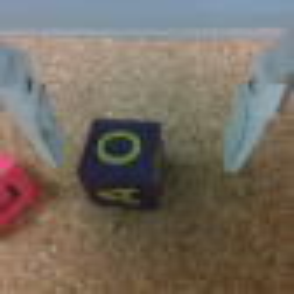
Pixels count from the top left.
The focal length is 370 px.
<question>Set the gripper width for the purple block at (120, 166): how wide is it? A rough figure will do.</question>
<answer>Approx. 4 centimetres.</answer>
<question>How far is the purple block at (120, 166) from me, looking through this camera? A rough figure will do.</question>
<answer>Approx. 17 centimetres.</answer>
